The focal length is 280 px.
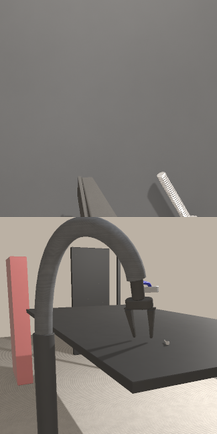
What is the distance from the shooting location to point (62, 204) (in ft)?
0.606

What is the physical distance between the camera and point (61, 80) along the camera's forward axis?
182 mm

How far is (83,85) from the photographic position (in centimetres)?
18.6

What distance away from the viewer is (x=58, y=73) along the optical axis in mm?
182

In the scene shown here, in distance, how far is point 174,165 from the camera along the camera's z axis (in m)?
0.202
